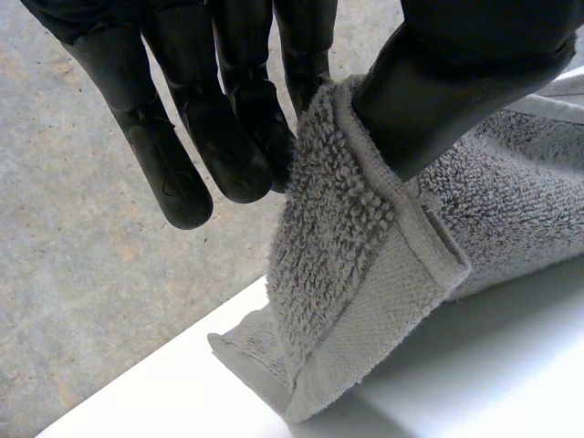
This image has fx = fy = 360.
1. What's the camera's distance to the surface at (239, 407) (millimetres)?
307 millimetres
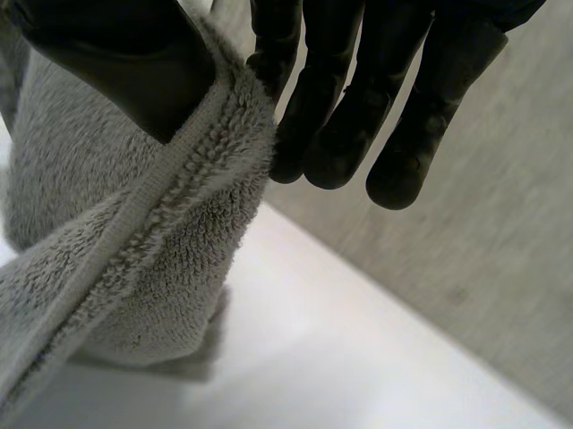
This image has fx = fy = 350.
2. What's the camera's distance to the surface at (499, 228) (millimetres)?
534 millimetres
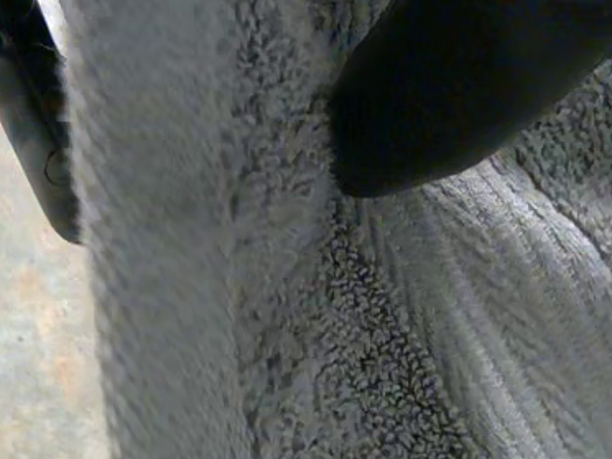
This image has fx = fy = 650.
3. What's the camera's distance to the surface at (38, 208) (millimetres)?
656 millimetres
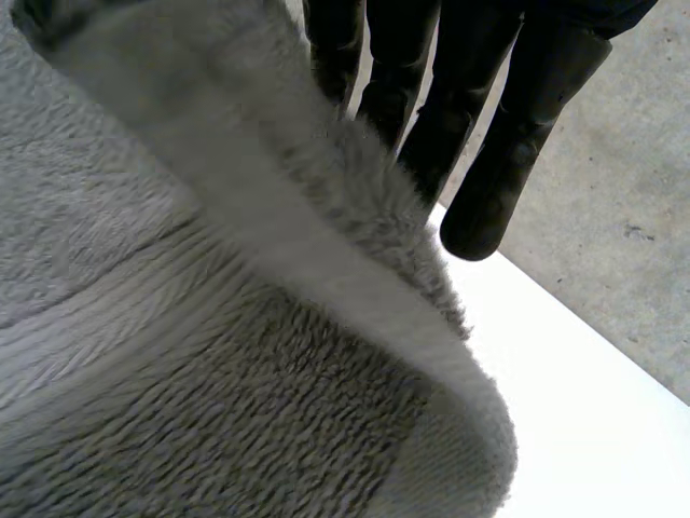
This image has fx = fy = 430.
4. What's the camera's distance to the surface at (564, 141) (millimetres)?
453 millimetres
